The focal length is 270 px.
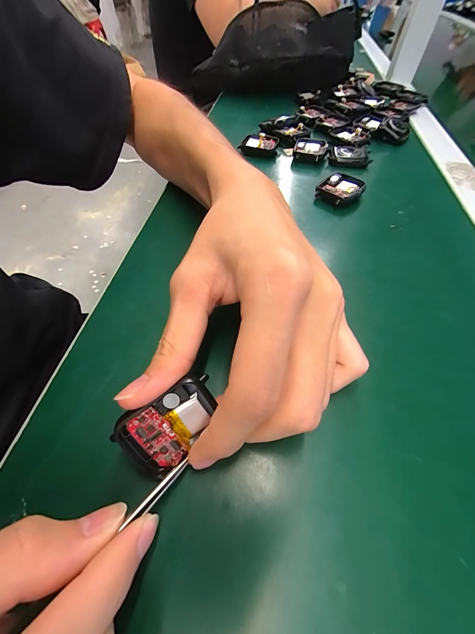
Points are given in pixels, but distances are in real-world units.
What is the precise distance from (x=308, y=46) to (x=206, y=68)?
161 millimetres

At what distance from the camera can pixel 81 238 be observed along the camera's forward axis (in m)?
1.370

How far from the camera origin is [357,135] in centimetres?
34.0

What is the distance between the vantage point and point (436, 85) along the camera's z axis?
1502 mm

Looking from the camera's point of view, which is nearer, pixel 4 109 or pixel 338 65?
pixel 4 109

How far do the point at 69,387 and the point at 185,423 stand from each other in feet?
0.253

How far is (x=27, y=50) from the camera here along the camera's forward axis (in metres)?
0.192

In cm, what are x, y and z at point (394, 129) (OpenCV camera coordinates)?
(19.8, -23.6, 33.9)

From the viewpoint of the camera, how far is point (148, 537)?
99mm

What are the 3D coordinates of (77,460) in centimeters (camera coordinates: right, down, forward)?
(-7.8, 7.0, 12.9)

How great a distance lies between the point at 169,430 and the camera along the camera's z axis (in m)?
0.122

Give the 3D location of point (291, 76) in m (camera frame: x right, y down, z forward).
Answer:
(0.084, -0.371, 0.414)

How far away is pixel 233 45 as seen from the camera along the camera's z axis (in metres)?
0.417

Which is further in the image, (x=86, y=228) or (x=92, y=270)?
(x=86, y=228)

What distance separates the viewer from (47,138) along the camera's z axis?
0.223 metres

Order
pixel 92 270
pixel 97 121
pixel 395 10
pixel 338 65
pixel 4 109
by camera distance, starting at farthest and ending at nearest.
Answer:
pixel 395 10 → pixel 92 270 → pixel 338 65 → pixel 97 121 → pixel 4 109

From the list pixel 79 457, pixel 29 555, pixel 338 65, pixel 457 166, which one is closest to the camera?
pixel 29 555

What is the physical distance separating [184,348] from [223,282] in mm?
35

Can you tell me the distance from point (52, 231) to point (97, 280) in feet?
1.347

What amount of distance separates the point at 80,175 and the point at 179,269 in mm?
210

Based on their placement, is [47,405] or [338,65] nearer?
[47,405]

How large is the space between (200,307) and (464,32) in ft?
6.254

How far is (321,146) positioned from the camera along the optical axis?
315mm
